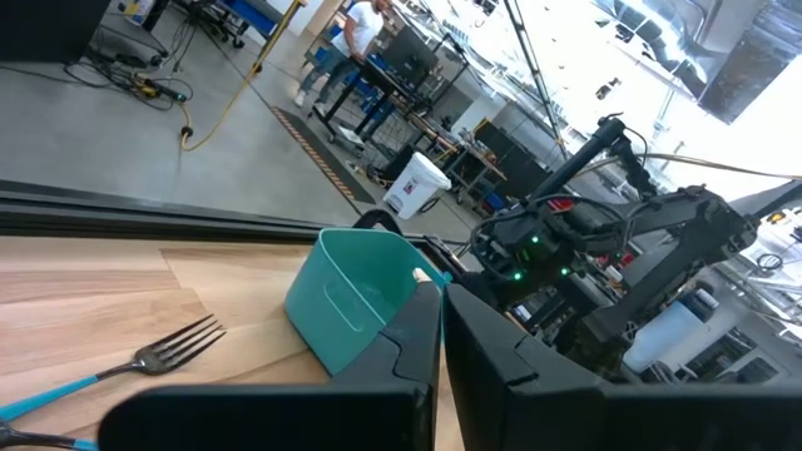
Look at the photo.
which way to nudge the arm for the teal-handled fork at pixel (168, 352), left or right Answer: left
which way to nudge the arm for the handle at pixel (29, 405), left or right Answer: left
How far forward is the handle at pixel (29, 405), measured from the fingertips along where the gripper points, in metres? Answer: 0.052 m
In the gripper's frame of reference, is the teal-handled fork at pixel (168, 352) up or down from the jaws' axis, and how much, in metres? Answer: 0.107 m down
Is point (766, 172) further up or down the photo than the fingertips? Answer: up
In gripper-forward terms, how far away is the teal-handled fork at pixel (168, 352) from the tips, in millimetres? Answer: 118 mm
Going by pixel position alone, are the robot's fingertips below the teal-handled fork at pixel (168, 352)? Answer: no
